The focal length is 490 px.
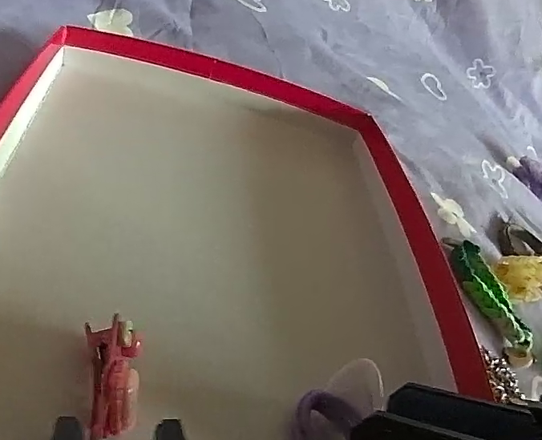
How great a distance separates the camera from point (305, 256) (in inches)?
9.21

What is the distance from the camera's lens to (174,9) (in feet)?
1.248

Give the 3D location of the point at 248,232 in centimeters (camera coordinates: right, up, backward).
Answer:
(-1.1, -0.6, -22.9)

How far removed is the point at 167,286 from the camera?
0.183 meters

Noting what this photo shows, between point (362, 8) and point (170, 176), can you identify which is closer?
point (170, 176)

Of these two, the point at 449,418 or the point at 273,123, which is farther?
the point at 273,123

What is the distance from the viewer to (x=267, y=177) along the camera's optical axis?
0.270 meters

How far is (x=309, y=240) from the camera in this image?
24.4 centimetres

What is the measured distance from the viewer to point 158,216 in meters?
0.211

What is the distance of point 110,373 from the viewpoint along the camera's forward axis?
0.129m

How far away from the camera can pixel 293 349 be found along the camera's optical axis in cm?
18.8

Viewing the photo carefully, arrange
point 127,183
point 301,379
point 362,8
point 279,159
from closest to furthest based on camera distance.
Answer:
point 301,379, point 127,183, point 279,159, point 362,8

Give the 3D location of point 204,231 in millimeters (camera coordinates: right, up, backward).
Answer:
(-29, -5, -216)

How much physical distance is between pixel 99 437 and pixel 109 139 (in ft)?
0.530

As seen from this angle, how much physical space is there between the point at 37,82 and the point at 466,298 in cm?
27.1

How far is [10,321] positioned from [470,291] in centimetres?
25.7

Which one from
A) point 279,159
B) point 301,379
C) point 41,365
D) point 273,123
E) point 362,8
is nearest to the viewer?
point 41,365

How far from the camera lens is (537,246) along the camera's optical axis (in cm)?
40.2

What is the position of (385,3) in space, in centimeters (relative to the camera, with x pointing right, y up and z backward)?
(15.5, 26.4, -56.1)

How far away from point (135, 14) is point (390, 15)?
34.1cm

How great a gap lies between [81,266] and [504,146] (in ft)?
1.880

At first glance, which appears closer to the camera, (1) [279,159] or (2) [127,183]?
(2) [127,183]

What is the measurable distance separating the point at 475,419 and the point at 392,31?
1.702 feet
